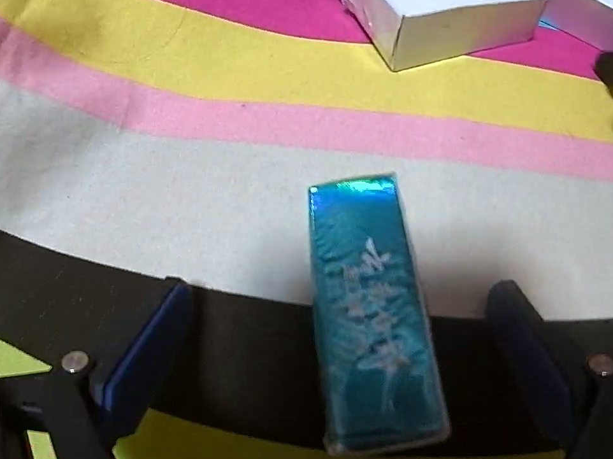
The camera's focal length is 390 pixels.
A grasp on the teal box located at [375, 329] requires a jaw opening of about 2.6 centimeters.
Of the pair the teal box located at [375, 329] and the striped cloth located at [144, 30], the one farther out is the striped cloth.
